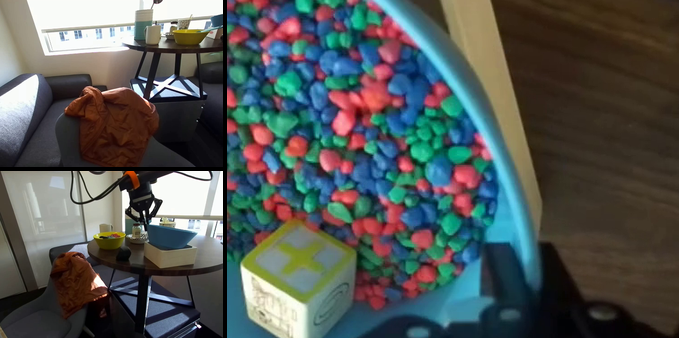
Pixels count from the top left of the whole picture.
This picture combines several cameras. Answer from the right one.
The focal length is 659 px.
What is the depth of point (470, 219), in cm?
20.7
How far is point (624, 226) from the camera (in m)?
0.283
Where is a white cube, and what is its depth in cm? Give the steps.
Position in the image: (298, 287)
Edges: (265, 329), (328, 235)
Size in pixels = sqrt((328 - 265)^2 + (329 - 235)^2) = 113 px
Actual size: about 3.9 cm
Depth = focal length * actual size / size in pixels = 659 * 3.9 / 113 = 22.7 cm
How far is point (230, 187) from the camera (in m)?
0.235
